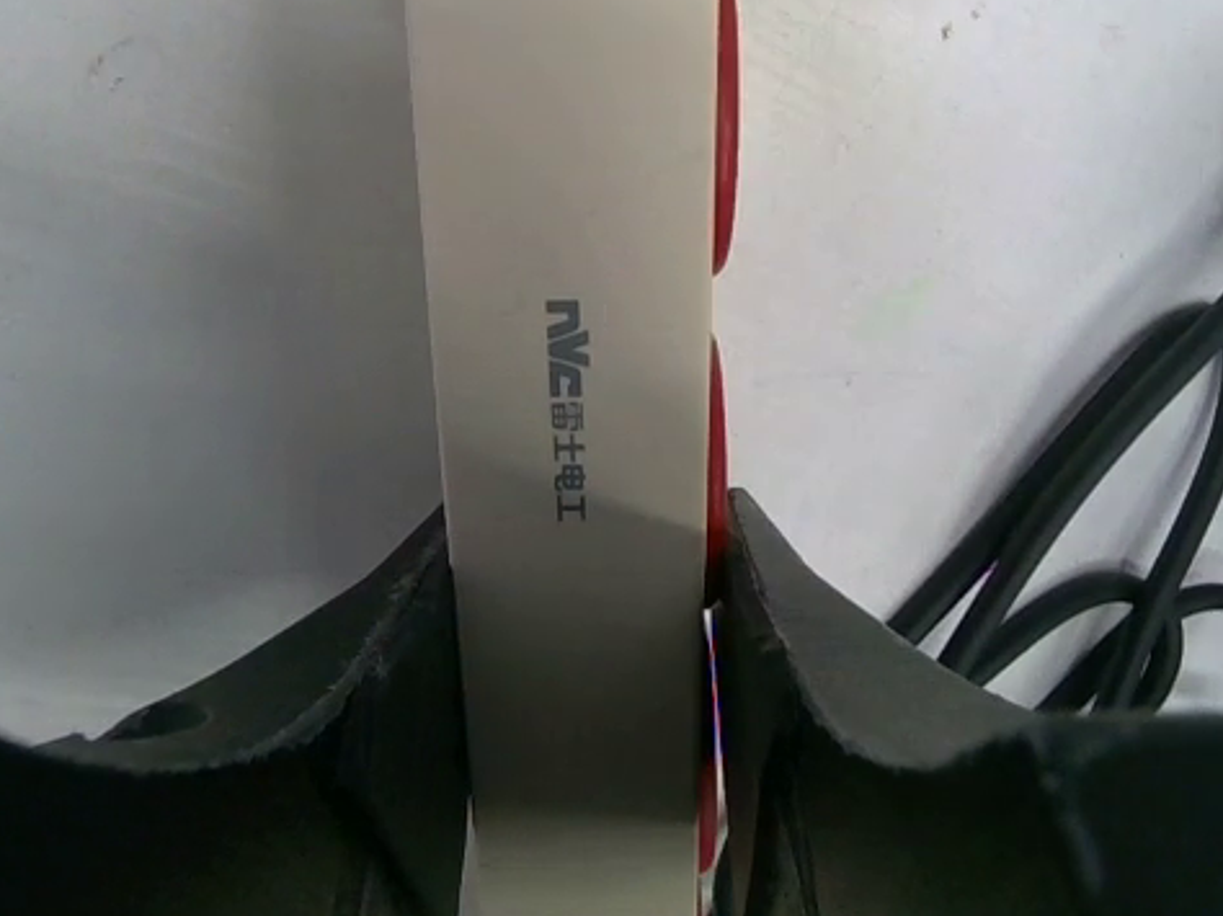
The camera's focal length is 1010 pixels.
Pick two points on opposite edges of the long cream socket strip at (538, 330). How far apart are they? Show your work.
True size ~ 2.7 cm
Edges: (432, 330), (708, 330)
Size in pixels = 708 - 432 = 276 px
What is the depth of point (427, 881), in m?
0.10
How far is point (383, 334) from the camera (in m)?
0.14
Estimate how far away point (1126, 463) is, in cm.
23.1
